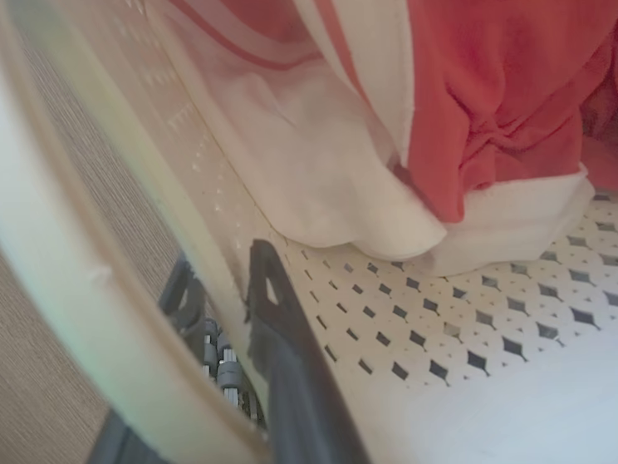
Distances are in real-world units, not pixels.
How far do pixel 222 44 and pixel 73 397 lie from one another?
0.465 metres

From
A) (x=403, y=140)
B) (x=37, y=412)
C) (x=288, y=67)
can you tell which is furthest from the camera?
(x=37, y=412)

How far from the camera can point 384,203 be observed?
13.0 cm

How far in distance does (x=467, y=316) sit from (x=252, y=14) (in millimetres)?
132

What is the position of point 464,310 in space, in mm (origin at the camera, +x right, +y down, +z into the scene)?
(57, 29, 164)

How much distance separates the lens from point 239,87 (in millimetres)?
140

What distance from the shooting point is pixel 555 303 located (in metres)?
0.164

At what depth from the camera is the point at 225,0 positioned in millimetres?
124

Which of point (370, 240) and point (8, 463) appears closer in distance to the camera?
point (370, 240)

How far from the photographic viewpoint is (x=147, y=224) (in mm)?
389

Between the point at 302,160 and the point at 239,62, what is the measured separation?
0.041 metres

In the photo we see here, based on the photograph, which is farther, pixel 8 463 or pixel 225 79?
pixel 8 463

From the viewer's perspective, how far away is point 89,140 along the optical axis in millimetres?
361

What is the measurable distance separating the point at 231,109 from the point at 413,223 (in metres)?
0.073

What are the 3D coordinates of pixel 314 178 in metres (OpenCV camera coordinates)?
(0.002, -0.019, 0.140)

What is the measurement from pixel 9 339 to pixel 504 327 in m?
0.476

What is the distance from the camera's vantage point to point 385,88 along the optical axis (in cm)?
10.2

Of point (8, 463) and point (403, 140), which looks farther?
point (8, 463)

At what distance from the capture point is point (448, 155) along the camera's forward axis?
0.119 metres

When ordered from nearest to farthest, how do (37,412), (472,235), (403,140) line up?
(403,140) < (472,235) < (37,412)

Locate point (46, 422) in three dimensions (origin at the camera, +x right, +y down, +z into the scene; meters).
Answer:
(-0.306, 0.226, 0.444)

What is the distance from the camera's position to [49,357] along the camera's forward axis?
1.375 feet
